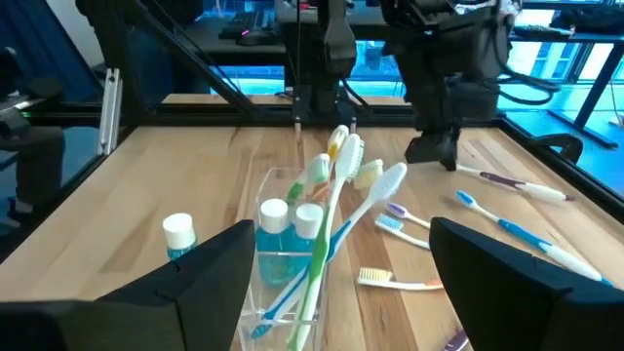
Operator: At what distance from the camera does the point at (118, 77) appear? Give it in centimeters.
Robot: 53.6 centimeters
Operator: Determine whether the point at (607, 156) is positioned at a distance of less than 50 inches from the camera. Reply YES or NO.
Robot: NO
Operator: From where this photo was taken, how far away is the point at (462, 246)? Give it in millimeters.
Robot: 86 millimeters
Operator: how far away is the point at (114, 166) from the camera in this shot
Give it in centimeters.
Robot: 47.7 centimeters
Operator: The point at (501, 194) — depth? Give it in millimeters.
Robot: 451 millimeters
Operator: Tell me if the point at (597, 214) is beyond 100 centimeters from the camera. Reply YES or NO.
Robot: NO
